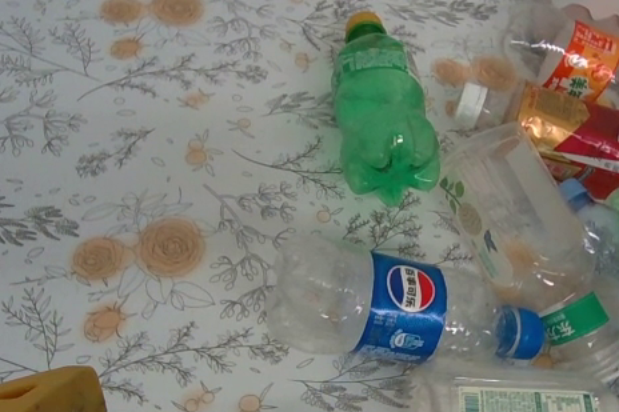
### Suppose the robot wants the blue label at pixel x=406, y=320 to leave its view as fast as possible. Should it rotate the camera left or right?
left

### In a Cartesian frame with y pointing up over the image, would subtracting the y of the blue label at pixel x=406, y=320 from the y of the green bottle at pixel x=391, y=151 give a negative or positive number?
positive

